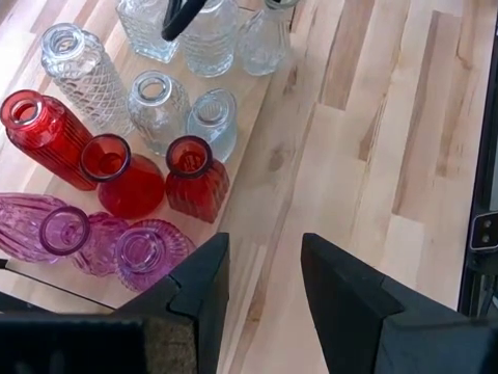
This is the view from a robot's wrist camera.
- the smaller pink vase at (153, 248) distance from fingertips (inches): 5.9
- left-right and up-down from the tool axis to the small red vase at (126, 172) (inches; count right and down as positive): -4.4, 1.2
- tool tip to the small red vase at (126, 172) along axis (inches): 7.3
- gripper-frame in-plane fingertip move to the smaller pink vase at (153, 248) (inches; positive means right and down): -2.9, 2.6
